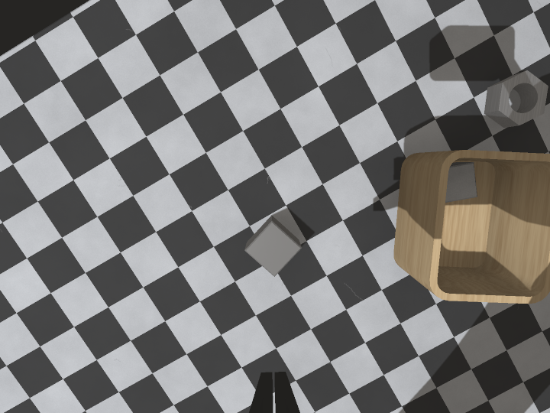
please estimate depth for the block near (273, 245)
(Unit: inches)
11.5 inches.
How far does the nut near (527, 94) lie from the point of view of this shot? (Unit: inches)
12.0 inches.
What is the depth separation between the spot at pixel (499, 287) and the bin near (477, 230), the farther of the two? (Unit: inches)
1.9 inches.
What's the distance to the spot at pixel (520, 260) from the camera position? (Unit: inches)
11.2 inches.
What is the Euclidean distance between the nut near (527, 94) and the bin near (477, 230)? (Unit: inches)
4.9 inches.
